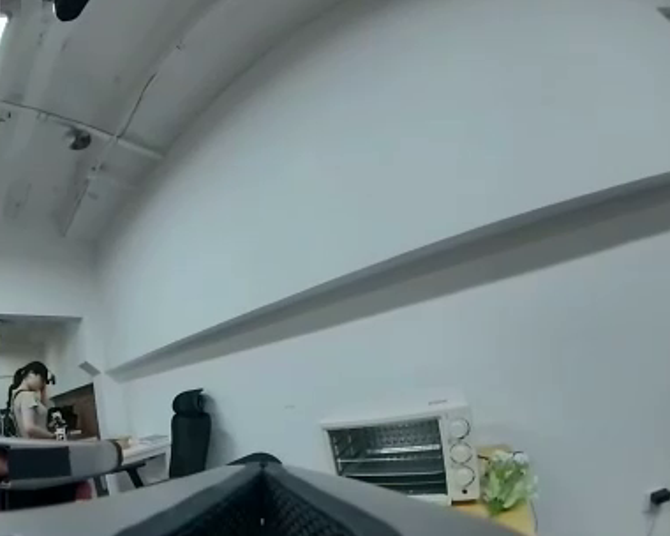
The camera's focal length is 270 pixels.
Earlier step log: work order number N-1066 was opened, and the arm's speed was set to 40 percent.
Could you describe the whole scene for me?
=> This is an indoor room with large pale walls and an exposed ceiling with pipes or cables running across it. A white toaster oven sits near some green leaves at the lower right, while a black high-backed chair and a desk are further left. A person with dark hair stands in the background at the far left, and dark and grey parts of the camera's own equipment fill the bottom edge.
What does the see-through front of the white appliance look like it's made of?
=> It looks like it's made of glass.
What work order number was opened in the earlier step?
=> The work order number was N-1066.
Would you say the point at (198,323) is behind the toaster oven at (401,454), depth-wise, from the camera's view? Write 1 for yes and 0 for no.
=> 1
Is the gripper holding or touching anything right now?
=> No, the gripper doesn't appear to be holding anything.
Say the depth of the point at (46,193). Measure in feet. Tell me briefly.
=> 5.9 ft, roughly.
